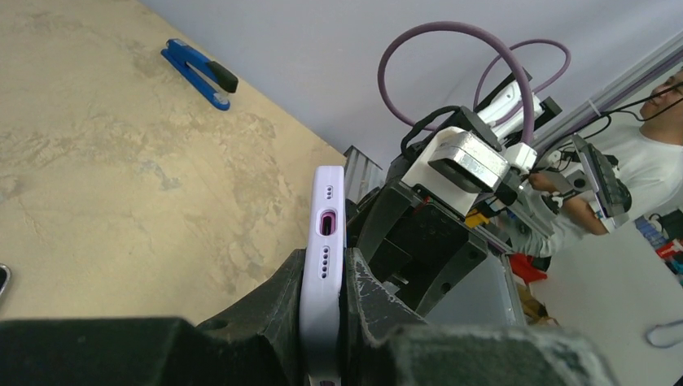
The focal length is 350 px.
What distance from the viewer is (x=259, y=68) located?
0.767 meters

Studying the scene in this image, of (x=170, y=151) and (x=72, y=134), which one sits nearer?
(x=72, y=134)

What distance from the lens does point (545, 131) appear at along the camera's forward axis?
74.6 centimetres

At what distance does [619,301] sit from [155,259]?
9.896ft

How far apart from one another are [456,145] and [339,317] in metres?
0.163

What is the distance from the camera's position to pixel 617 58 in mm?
641

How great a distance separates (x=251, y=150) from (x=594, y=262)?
9.900 ft

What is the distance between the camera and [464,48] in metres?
0.671

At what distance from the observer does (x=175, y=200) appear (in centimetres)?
47.3

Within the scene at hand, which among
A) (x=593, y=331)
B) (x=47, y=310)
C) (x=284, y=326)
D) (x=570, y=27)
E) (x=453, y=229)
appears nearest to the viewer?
(x=284, y=326)

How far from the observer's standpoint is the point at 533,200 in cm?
138.8

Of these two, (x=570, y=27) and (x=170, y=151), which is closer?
(x=170, y=151)

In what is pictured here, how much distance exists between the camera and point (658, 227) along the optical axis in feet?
8.276

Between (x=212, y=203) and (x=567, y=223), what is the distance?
1465 mm

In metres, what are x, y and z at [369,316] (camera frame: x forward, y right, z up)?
(0.076, 0.006, -0.027)

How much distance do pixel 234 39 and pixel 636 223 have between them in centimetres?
320.2

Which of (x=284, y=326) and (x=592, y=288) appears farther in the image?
(x=592, y=288)

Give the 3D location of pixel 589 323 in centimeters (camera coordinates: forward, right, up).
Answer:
(244.8, 178.2, -94.0)

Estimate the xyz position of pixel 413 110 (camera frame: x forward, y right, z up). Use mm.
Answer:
(762, 158, 181)

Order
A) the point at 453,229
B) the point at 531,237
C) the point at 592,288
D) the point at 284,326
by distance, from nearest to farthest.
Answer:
1. the point at 284,326
2. the point at 453,229
3. the point at 531,237
4. the point at 592,288

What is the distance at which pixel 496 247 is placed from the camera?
1.010 m

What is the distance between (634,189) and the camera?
1.287 m

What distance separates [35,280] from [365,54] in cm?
62.6
